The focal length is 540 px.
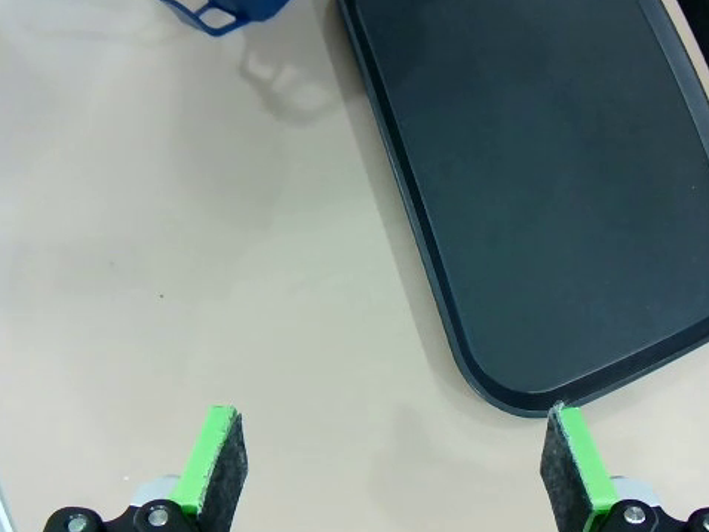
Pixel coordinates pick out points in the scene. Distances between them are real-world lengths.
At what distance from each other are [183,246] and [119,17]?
175 mm

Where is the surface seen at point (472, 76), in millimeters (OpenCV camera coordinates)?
(77, -127, 338)

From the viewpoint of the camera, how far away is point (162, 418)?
0.970ft

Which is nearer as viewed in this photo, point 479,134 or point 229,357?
point 229,357

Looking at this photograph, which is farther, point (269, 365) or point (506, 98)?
point (506, 98)

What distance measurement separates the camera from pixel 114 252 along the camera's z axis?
1.001 feet

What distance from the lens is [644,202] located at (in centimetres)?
33.9

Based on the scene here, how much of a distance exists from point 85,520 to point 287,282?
0.229 m

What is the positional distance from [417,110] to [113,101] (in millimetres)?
199

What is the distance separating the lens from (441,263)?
12.58 inches

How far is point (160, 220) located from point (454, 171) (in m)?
0.183

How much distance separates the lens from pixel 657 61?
35.6cm

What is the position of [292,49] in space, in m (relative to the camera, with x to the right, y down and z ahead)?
(-0.042, -0.142, 0.332)

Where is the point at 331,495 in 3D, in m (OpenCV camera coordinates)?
(-0.015, 0.136, 0.299)

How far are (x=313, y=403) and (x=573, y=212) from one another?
20.6 centimetres

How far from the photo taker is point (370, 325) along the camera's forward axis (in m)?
0.314

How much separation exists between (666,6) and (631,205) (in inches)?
7.76

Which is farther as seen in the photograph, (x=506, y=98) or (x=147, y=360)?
(x=506, y=98)

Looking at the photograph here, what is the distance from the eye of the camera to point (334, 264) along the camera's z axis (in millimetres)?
317

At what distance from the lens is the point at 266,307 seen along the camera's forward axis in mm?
310

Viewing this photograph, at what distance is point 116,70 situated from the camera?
319 mm
